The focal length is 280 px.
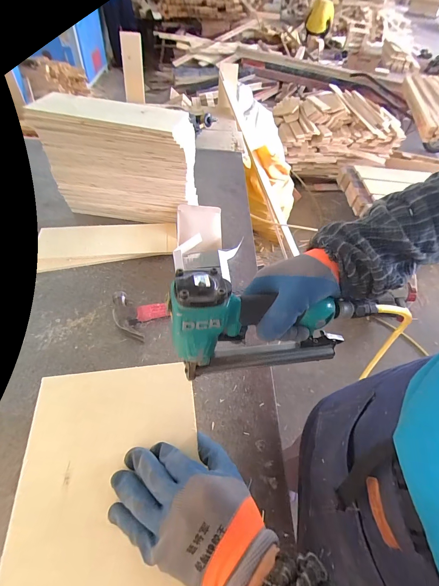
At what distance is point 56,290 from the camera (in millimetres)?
640

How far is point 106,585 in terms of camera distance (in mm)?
272

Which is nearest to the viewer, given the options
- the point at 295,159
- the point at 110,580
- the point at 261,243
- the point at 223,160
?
the point at 110,580

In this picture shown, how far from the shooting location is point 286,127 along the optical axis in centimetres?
220.2

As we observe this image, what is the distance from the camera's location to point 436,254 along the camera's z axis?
0.359 metres

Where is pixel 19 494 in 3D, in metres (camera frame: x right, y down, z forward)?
(-0.214, 0.216, 0.301)

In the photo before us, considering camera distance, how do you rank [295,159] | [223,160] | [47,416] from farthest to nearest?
[295,159] > [223,160] > [47,416]

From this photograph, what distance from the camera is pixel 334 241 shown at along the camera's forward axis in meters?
0.312

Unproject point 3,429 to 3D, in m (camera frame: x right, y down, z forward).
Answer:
(-0.353, 0.222, 0.457)

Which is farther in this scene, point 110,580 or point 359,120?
point 359,120

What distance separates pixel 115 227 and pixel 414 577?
803mm

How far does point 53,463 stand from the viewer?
32.5 centimetres

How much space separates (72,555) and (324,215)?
7.974ft

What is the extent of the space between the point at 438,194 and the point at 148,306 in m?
0.507

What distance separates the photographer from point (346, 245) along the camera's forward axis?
0.999 feet

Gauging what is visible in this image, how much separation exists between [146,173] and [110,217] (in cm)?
18.9

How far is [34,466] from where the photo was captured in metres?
0.319

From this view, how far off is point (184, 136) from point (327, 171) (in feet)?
6.403

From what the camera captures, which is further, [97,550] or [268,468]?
[268,468]

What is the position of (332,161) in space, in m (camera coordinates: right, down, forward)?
(0.909, -1.060, 2.255)

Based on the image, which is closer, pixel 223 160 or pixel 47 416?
pixel 47 416

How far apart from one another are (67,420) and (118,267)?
410 millimetres

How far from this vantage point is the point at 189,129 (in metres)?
0.695
